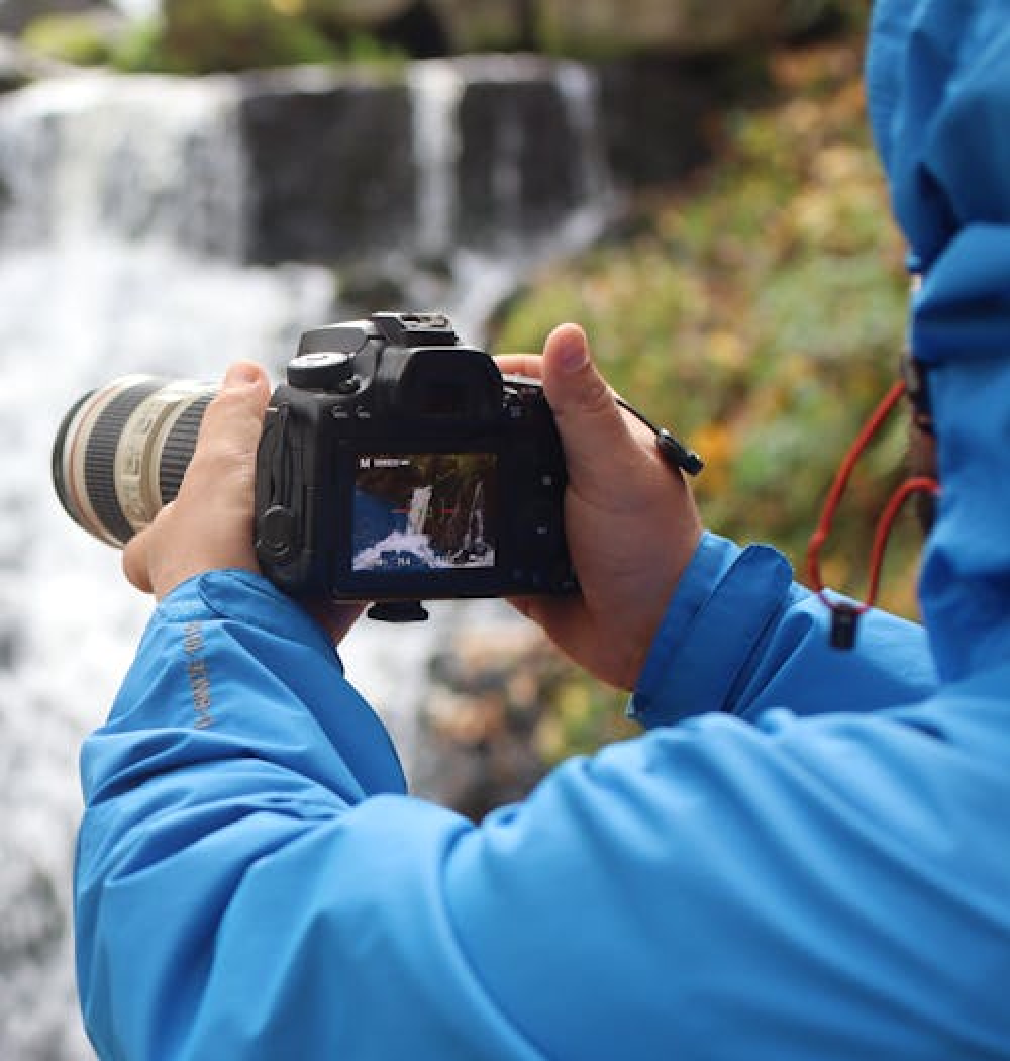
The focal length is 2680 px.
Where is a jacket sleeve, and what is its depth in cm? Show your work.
Pixel: (503, 904)
Endpoints: (83, 839), (996, 936)
Apparent size = sqrt((996 - 83)^2 + (936 - 839)^2) = 918 px
Real size ≈ 30.6 cm
Distance from the camera = focal length * real size / apparent size = 2680 * 30.6 / 918 = 89.3 cm
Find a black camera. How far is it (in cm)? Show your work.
Pixel: (356, 467)
Endpoints: (57, 443), (562, 488)
Apparent size = sqrt((562 - 57)^2 + (488 - 443)^2) = 507 px
Real size ≈ 21.4 cm
Distance from the camera = focal length * real size / apparent size = 2680 * 21.4 / 507 = 113.1 cm
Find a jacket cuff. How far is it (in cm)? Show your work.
Pixel: (712, 631)
Endpoints: (651, 726), (762, 546)
Apparent size = sqrt((762 - 651)^2 + (726 - 546)^2) = 211 px
Real size ≈ 9.1 cm
Distance from the camera = focal length * real size / apparent size = 2680 * 9.1 / 211 = 115.6 cm
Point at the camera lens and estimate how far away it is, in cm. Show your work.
Pixel: (126, 451)
Endpoints: (77, 522), (180, 380)
Apparent size = sqrt((180 - 77)^2 + (522 - 380)^2) = 175 px
Real size ≈ 8.4 cm
Distance from the camera = focal length * real size / apparent size = 2680 * 8.4 / 175 = 128.6 cm
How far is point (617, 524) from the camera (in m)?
1.175
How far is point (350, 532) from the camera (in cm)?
111.6
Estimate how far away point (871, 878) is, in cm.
86.5
